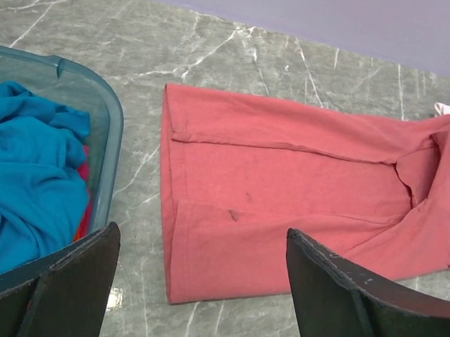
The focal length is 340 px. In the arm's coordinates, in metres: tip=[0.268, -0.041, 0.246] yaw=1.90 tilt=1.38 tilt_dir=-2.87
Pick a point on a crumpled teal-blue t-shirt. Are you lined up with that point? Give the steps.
Crumpled teal-blue t-shirt: pixel (2, 176)
Spot straight below the gripper: (143, 311)
Offset right in the picture ≈ -0.129 m
Offset up in the picture ≈ 0.076 m
Picture right, in the arm's axes = (cos(yaw), sin(yaw)) = (cos(1.90), sin(1.90)) = (-0.323, 0.946)
Picture up, in the arm's axes = (-sin(yaw), cos(yaw)) = (-0.946, -0.323)
Move = offset right × picture right + offset up × picture up = -0.129 × (-0.323, 0.946) + 0.076 × (-0.946, -0.323) = (-0.030, -0.147) m
Goal = tip + move = (0.268, -0.041) + (-0.030, -0.147) = (0.238, -0.188) m
Length of the move = √((-0.030)² + (-0.147)²) = 0.150 m
Lined up (within 0.02 m)? 0.150 ≥ 0.02, so no
